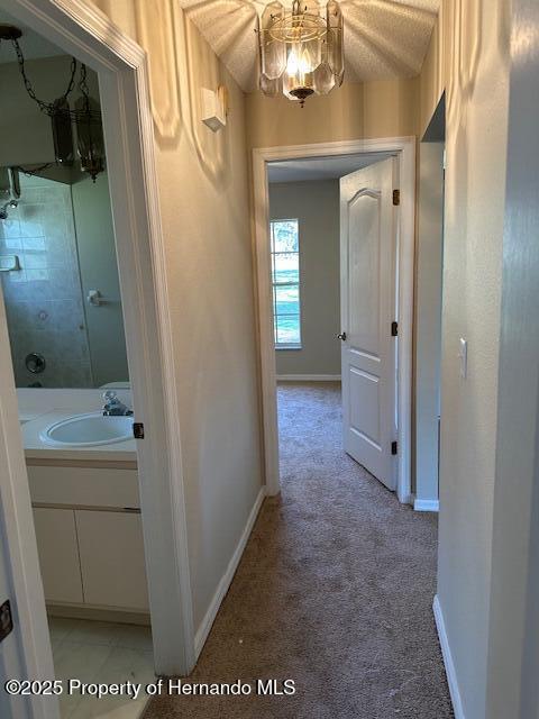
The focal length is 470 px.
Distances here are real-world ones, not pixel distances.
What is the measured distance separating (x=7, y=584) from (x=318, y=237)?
18.0 feet

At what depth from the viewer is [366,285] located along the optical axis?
3121 mm

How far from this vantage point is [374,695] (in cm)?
165

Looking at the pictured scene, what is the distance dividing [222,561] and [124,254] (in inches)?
58.4

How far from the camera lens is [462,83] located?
1405 mm

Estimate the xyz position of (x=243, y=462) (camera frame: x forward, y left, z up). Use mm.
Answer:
(2627, 147, -572)

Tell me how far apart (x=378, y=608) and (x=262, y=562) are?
0.64 m

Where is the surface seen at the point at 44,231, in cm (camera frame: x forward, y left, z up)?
(237, 113, 64)

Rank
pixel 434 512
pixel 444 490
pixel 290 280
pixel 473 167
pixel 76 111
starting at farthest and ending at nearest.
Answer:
pixel 290 280, pixel 434 512, pixel 76 111, pixel 444 490, pixel 473 167

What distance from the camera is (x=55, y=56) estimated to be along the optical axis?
2131mm

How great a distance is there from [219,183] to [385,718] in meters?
2.21

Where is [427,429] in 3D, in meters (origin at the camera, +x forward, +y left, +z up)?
(2.80, -0.94, -0.42)

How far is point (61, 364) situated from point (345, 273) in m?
1.99

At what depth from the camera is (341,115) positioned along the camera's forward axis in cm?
260

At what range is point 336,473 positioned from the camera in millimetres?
3434

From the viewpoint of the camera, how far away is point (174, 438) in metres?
1.65

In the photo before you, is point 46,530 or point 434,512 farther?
point 434,512

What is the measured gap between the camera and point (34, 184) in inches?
91.0

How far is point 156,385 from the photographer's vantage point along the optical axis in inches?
62.1

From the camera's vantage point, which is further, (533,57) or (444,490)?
(444,490)

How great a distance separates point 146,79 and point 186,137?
1.17 ft

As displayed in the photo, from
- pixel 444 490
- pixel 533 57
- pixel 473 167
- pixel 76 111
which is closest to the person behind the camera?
pixel 533 57
